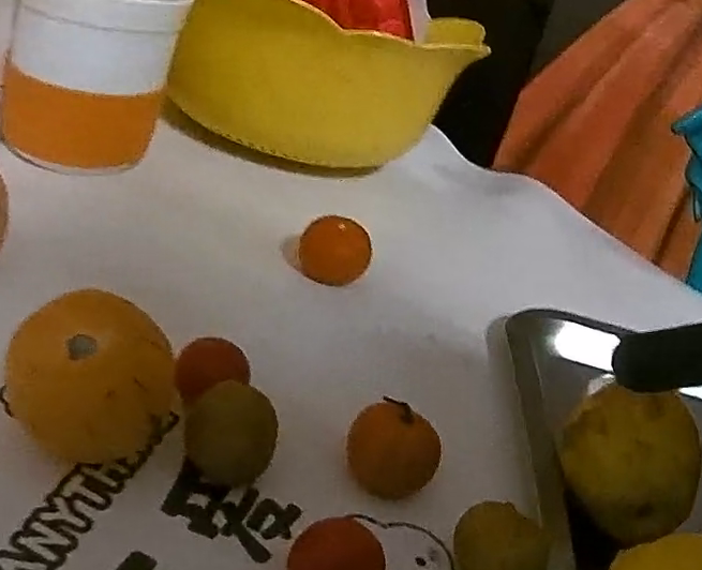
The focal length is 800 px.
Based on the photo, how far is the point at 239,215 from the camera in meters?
0.38

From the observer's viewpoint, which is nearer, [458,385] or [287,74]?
[458,385]

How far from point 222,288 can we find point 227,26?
0.499 feet

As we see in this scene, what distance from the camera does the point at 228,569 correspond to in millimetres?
193

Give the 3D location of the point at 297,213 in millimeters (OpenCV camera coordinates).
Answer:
(-26, -36, 403)

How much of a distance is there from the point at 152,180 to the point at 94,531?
0.23m

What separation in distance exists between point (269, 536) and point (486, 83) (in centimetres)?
66.0

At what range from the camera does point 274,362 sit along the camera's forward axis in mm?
283

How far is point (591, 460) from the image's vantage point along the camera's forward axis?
0.808 ft

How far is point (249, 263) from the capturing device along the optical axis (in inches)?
13.45

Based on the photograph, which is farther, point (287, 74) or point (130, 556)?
point (287, 74)

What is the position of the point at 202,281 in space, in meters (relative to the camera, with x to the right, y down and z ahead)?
(-0.059, -0.002, 0.314)

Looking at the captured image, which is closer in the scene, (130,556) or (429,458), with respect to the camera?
(130,556)

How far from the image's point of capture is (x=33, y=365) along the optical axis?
190 millimetres

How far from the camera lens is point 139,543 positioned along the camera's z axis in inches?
7.45

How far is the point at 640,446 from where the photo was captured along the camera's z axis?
239 mm

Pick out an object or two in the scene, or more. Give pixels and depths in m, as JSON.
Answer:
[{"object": "yellow plastic bowl", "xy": [302, 79], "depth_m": 0.399}, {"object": "white-and-orange cup", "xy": [89, 79], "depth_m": 0.338}, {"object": "dull green round fruit", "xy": [230, 433], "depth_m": 0.212}, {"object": "yellow-green fruit", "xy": [496, 550], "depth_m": 0.212}, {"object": "large orange citrus", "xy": [89, 375], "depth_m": 0.191}]

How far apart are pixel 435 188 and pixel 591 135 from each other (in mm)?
348
